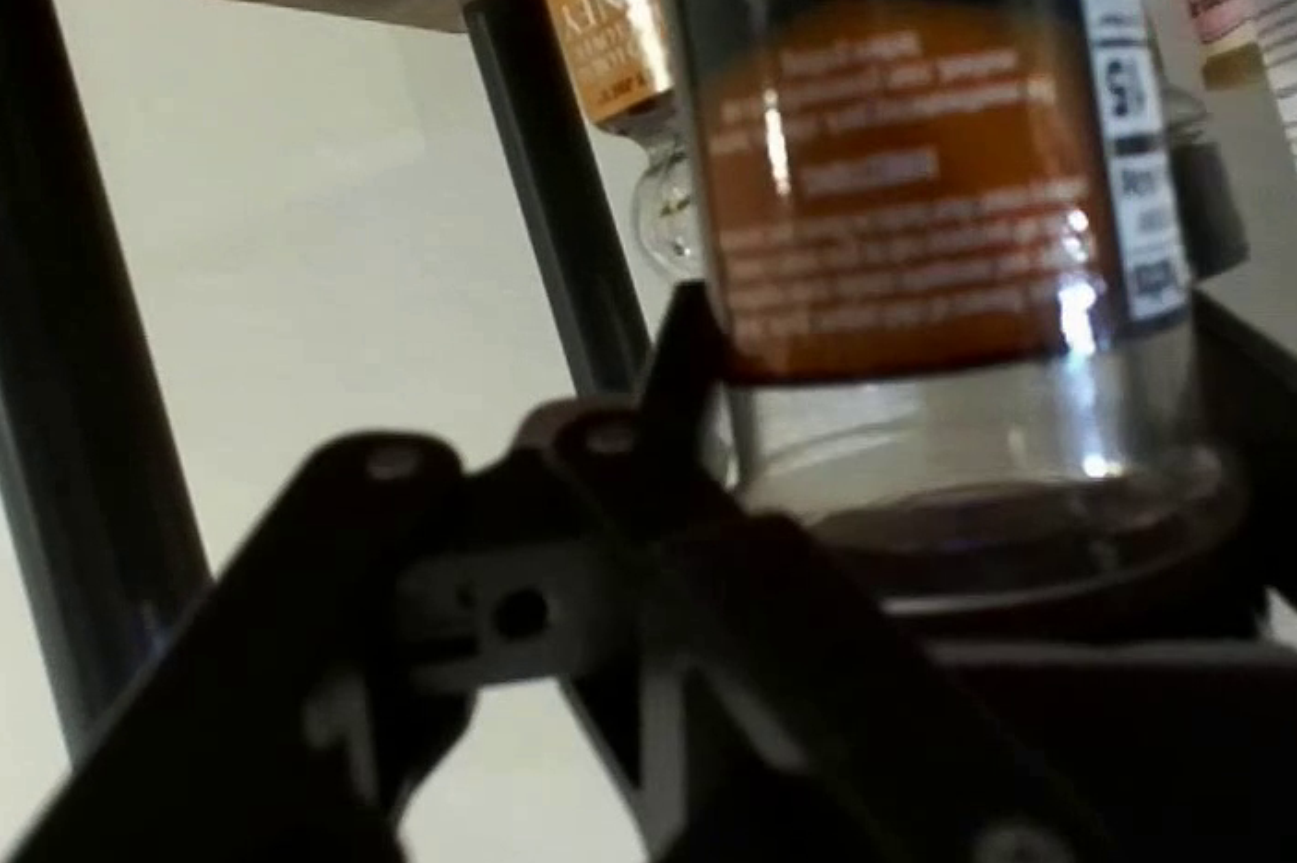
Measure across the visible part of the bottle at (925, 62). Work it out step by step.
True size ~ 4.5 cm
Opposite edges: (689, 106), (1141, 23)
Size in the image = sqrt((1141 - 689)**2 + (106 - 23)**2) = 460 px
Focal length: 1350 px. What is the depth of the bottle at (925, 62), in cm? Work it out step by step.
Distance from the camera = focal length * true size / size in the image = 1350 * 4.5 / 460 = 13.2 cm
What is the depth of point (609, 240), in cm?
45.4
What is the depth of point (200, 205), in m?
0.674
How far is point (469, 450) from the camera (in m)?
0.649
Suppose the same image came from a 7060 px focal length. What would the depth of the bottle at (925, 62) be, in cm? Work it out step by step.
Distance from the camera = focal length * true size / size in the image = 7060 * 4.5 / 460 = 69.1 cm
